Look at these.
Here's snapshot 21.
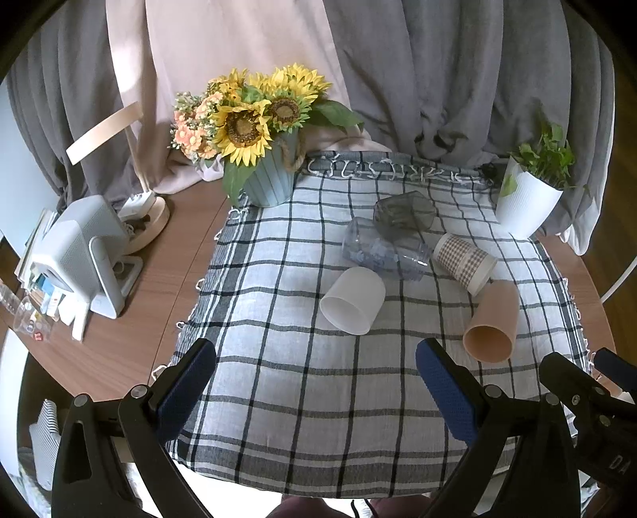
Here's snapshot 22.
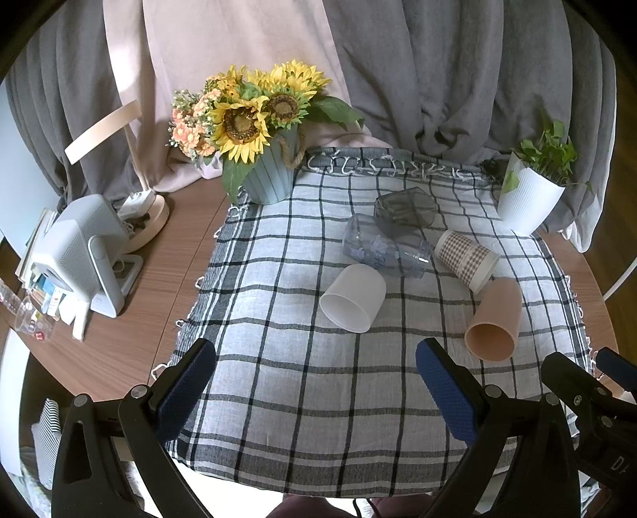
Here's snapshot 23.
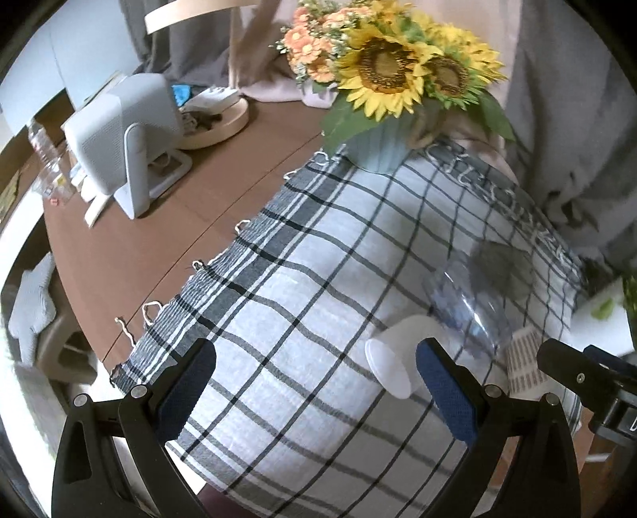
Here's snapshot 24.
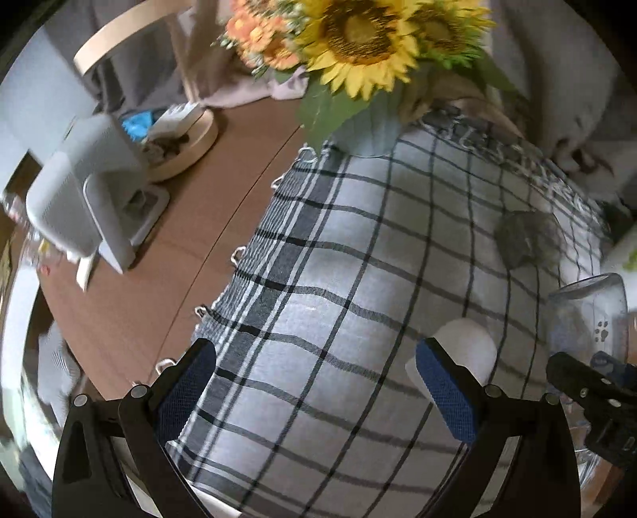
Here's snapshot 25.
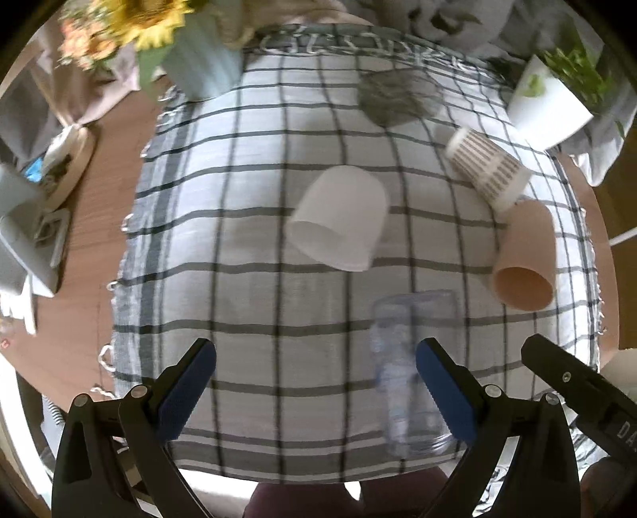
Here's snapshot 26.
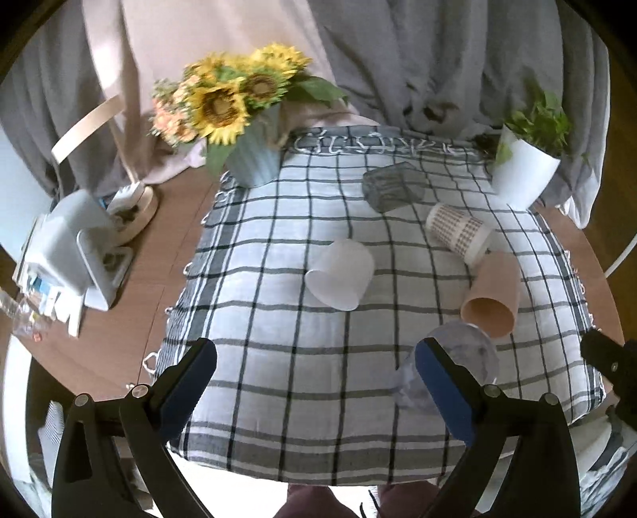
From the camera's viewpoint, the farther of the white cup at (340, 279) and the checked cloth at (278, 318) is the checked cloth.
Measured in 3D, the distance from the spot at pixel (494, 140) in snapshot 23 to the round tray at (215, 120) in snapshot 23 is 525 mm.
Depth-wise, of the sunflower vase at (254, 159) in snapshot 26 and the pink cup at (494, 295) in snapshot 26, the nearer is the pink cup.
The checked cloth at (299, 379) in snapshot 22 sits 272 mm from the camera.
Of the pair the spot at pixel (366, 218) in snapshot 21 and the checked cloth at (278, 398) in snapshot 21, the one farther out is the spot at pixel (366, 218) in snapshot 21.
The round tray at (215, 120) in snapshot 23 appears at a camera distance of 361 mm.
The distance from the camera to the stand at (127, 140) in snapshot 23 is 199 mm.
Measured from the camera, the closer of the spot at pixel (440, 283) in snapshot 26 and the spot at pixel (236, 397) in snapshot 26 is the spot at pixel (236, 397) in snapshot 26.
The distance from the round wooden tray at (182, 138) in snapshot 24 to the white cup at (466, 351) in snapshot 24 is 470 mm.
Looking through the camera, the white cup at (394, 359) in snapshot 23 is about 189 mm away.
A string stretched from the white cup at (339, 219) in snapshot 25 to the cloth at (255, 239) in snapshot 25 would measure 95 mm.
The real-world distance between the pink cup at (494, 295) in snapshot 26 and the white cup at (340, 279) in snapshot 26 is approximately 173 mm.
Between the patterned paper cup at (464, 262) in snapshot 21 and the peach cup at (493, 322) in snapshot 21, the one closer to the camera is the peach cup.
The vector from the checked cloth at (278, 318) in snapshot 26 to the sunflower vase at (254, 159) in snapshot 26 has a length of 285 mm.
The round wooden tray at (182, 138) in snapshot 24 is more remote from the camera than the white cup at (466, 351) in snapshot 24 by 165 mm.
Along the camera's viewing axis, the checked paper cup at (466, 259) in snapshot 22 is 301 mm out.
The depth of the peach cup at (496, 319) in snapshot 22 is 224 mm.
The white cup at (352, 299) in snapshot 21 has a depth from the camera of 267 mm.
